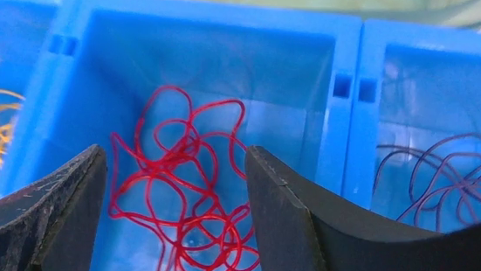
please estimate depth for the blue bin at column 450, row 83 19.0 centimetres.
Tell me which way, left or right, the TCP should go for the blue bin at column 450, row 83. Right.
